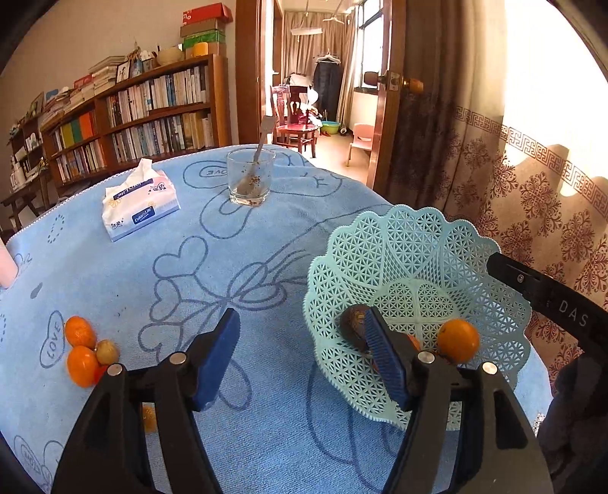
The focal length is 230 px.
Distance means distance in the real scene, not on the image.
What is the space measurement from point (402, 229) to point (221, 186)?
30.5cm

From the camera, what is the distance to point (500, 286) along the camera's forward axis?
6.69 inches

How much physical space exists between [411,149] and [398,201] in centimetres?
25.3

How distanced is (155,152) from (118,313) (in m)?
1.293

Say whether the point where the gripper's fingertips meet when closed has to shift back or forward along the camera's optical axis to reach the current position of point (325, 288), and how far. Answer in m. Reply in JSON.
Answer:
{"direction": "forward", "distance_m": 0.066}

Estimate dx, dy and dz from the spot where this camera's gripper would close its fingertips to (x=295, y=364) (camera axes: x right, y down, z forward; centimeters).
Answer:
(-0.5, 5.8, 4.4)

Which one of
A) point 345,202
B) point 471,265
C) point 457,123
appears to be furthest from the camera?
point 457,123

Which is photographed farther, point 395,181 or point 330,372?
point 395,181

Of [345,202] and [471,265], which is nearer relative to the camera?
[471,265]

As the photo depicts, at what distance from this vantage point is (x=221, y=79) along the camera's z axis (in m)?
0.901

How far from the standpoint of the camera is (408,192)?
3.174 feet

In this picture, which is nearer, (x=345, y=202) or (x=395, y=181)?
(x=345, y=202)

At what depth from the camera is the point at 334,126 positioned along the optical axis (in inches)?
149.09

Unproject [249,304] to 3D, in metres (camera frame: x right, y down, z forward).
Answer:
(-0.050, 0.052, 0.217)

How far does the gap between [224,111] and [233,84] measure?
0.196 m

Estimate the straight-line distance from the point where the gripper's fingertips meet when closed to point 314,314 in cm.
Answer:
4.5

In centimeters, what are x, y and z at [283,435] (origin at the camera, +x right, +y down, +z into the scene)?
(-1.3, 13.5, 13.1)

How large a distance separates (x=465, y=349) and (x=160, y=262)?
0.326 meters

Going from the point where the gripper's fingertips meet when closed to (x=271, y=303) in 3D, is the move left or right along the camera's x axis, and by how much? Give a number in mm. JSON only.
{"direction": "left", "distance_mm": 29}

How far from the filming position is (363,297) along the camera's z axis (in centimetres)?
21.9

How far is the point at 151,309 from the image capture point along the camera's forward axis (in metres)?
0.200

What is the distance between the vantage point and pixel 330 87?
3.582 m

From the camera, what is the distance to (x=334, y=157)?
2.842 m

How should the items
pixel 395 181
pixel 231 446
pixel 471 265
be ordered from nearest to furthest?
1. pixel 231 446
2. pixel 471 265
3. pixel 395 181

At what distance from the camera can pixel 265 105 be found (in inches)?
49.53

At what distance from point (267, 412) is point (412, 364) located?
4.97 inches

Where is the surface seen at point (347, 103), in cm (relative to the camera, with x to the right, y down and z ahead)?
(84.8, -273.3, 367.7)
